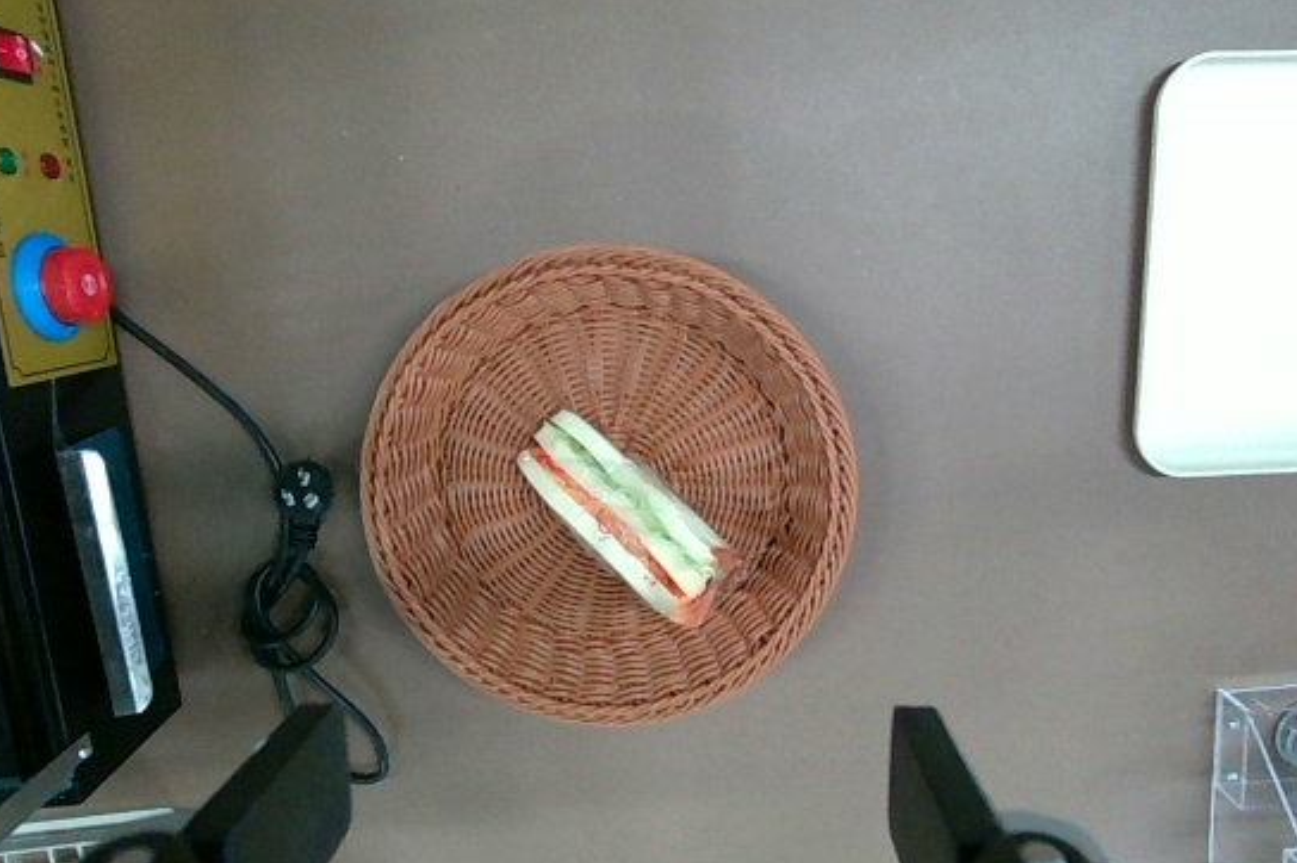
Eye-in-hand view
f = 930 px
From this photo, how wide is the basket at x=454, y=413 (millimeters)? About 290 millimeters.
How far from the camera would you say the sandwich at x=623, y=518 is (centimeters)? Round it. The camera is 51 centimeters from the sandwich at x=623, y=518.
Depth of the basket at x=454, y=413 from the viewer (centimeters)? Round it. About 57 centimeters.
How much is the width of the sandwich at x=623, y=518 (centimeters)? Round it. Close to 5 centimeters.
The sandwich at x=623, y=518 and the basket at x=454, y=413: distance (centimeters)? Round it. Somewhere around 14 centimeters.
